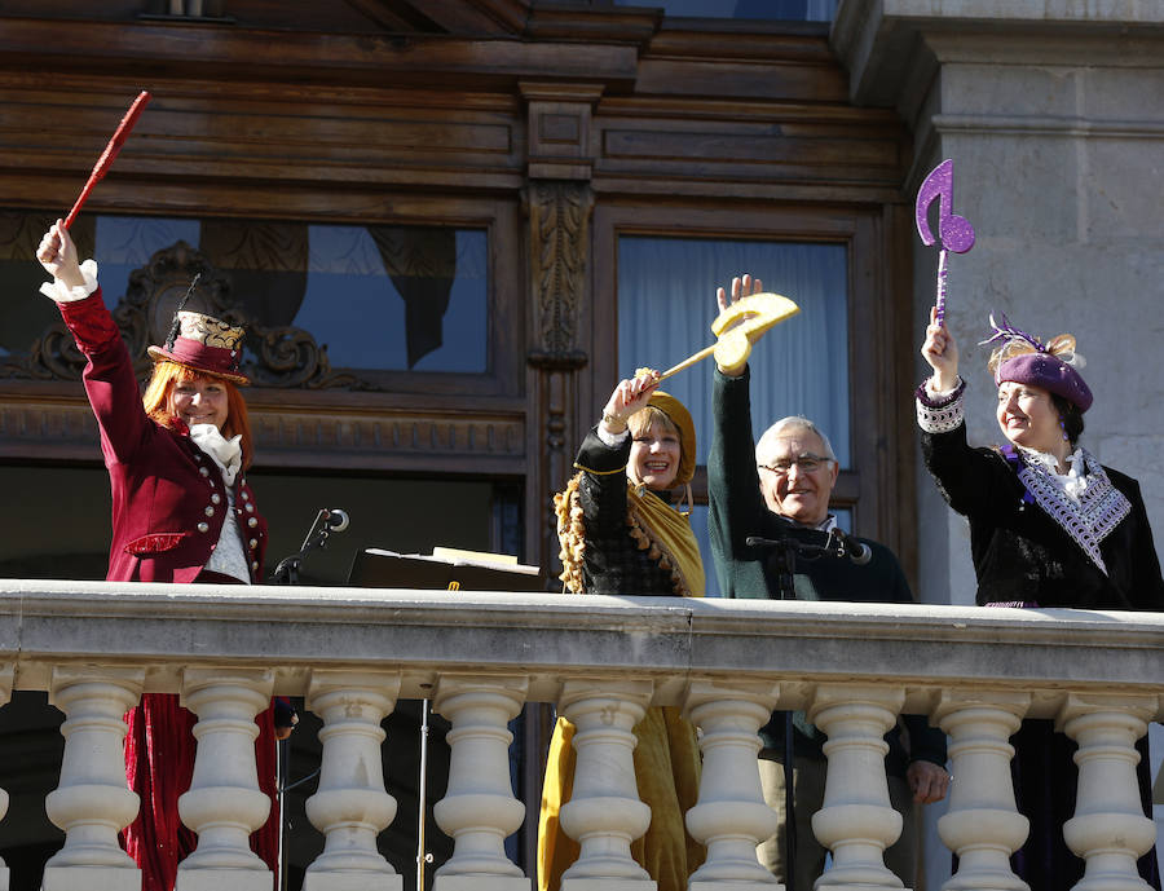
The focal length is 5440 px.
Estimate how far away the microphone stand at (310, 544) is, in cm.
1407.0
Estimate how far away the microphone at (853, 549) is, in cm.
1322.7
